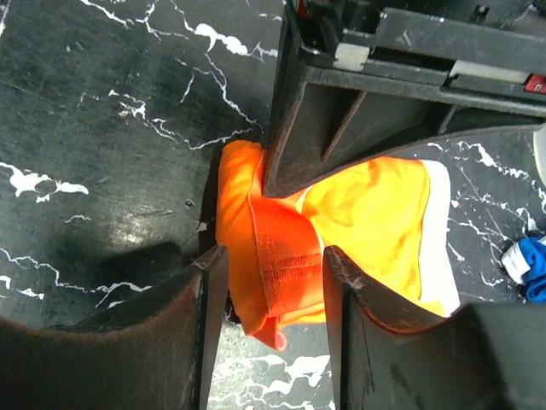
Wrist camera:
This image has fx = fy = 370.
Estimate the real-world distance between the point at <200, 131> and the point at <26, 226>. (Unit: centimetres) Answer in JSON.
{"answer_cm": 8.4}
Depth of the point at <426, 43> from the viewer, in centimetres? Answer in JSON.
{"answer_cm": 10.3}
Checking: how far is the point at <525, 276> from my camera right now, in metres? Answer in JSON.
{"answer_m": 0.340}
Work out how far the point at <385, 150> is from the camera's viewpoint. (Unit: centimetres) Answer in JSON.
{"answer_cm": 15.3}
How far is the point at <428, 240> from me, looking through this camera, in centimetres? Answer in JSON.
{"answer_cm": 23.9}
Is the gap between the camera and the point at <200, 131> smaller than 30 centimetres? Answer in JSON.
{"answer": true}
